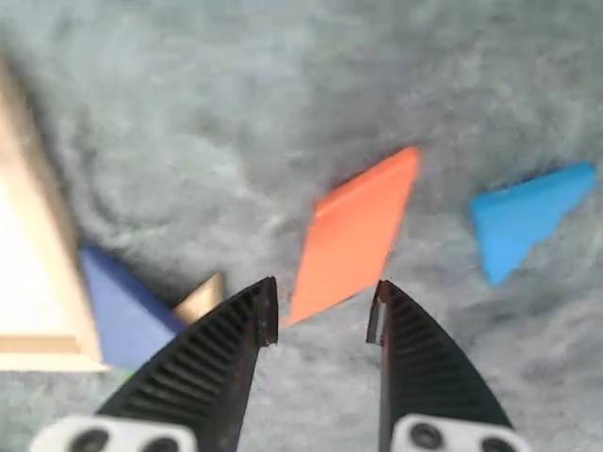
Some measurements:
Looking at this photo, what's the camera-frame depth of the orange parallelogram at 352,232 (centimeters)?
Approx. 13.9 centimeters
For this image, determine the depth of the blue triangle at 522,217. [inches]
Approx. 5.2 inches
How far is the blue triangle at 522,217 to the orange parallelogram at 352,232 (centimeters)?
Approx. 5.2 centimeters
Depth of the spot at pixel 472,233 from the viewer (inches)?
Approx. 5.6 inches
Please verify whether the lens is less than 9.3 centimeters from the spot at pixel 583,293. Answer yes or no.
No
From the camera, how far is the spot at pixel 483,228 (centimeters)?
Approx. 13.4 centimeters
